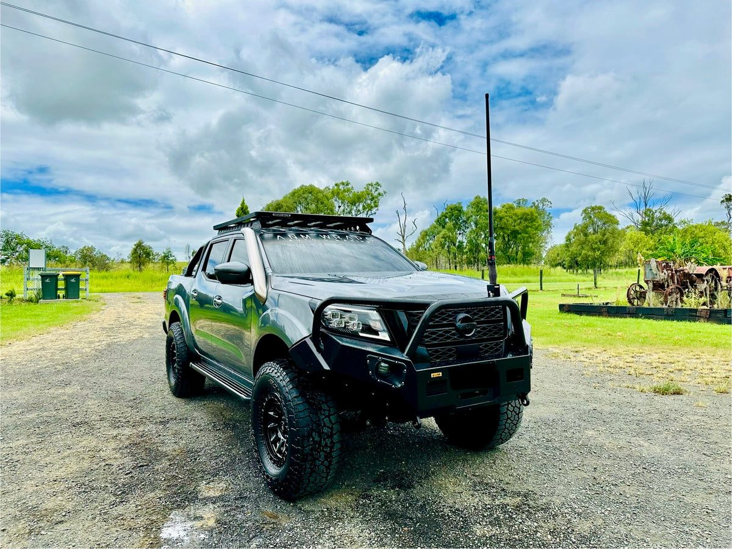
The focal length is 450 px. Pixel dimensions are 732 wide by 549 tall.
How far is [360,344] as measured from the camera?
8.67ft

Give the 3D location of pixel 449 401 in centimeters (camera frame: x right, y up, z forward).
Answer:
(47, -73, 257)

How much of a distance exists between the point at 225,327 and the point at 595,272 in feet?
103

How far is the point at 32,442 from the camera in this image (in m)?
3.87

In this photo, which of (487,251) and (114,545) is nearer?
(114,545)

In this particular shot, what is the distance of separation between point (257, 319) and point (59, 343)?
26.0ft

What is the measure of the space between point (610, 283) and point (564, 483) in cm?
3642

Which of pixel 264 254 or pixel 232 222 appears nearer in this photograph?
pixel 264 254

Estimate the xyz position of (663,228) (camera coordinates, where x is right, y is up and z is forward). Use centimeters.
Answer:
(2922, 449, 4425)

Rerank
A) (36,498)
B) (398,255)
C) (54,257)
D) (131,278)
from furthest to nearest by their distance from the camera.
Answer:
(54,257), (131,278), (398,255), (36,498)

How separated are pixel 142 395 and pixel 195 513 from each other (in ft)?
10.3

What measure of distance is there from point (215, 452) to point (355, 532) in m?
1.60

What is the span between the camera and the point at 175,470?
3.31 meters

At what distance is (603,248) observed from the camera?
34.8 metres

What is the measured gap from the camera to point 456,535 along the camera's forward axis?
251cm

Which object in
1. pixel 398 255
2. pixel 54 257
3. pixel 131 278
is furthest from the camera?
pixel 54 257

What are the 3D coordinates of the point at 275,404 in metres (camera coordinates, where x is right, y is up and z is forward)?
(-0.62, -0.89, 3.07)

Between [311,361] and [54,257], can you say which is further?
[54,257]

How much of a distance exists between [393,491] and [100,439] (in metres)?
2.67

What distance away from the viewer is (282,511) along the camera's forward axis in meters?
2.76

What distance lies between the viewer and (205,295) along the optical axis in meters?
4.59

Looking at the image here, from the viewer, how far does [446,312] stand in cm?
273

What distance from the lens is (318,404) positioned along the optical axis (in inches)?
109
